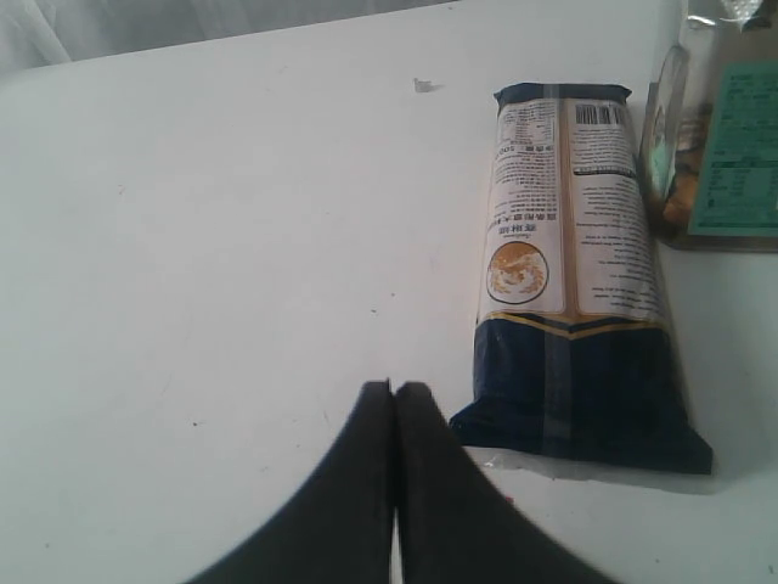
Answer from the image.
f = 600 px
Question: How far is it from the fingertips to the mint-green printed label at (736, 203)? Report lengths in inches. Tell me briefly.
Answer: approx 9.8 inches

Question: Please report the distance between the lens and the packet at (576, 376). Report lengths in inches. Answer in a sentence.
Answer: It's 9.5 inches away.

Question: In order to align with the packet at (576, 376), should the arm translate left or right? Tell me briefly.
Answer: Right, that's it.

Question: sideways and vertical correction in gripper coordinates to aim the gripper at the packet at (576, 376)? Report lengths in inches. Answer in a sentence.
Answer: Shift 2.9 inches right and 2.1 inches down.

